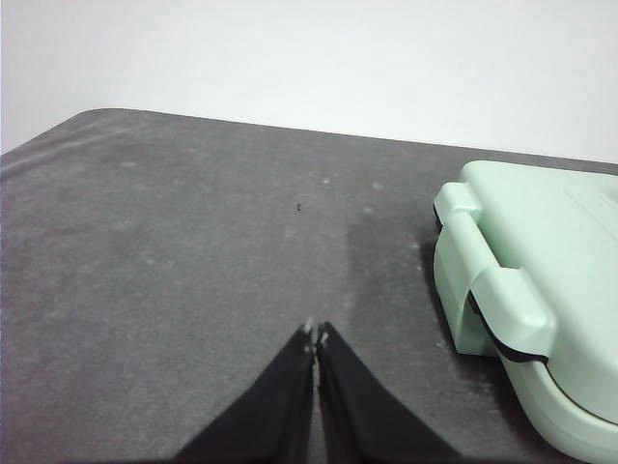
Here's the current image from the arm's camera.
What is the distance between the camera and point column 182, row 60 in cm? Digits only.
65.8
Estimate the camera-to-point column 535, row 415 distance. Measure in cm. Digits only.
22.8
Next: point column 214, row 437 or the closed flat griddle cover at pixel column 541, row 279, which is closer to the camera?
point column 214, row 437
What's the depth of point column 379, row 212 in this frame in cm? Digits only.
48.1
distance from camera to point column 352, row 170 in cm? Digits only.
57.9
